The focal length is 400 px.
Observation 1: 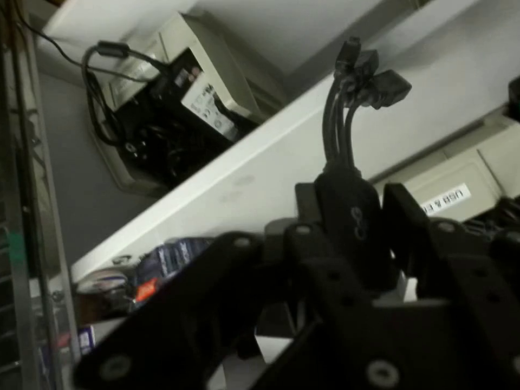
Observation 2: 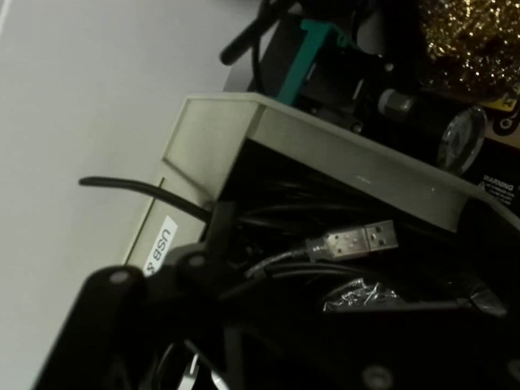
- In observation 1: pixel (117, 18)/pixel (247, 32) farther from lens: Pixel (247, 32).
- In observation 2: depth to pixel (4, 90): 0.475 m.
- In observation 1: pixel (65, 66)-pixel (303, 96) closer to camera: Pixel (303, 96).
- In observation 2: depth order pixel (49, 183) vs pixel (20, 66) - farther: Pixel (49, 183).
